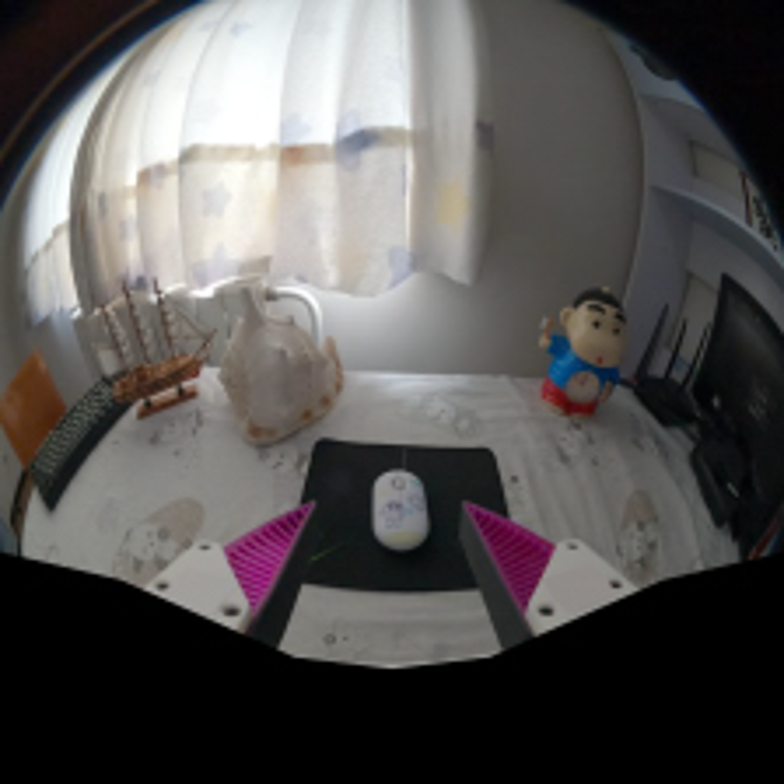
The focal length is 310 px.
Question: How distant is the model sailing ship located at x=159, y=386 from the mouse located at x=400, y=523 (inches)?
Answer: 17.0 inches.

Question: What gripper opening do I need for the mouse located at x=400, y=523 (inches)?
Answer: 2.2 inches.

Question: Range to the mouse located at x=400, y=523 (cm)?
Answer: 29.4 centimeters.

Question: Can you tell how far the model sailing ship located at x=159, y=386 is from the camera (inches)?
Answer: 15.6 inches.

